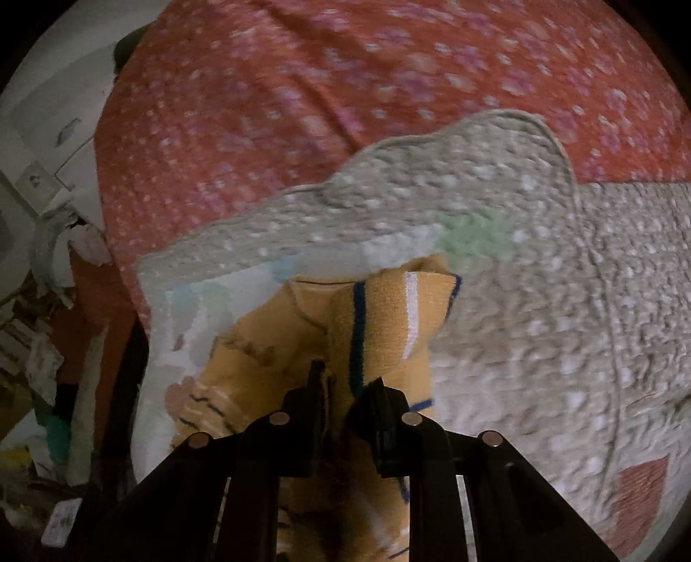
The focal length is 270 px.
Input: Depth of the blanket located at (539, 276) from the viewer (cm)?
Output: Roughly 18.1cm.
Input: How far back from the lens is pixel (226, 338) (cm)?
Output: Roughly 33.9cm.
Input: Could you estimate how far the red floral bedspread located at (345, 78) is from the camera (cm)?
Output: Roughly 19.9cm.
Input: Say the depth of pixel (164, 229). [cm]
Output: Roughly 42.6cm.
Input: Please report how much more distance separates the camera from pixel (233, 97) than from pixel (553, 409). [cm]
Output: Roughly 10.1cm.
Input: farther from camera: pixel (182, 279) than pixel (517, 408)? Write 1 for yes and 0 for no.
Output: 1
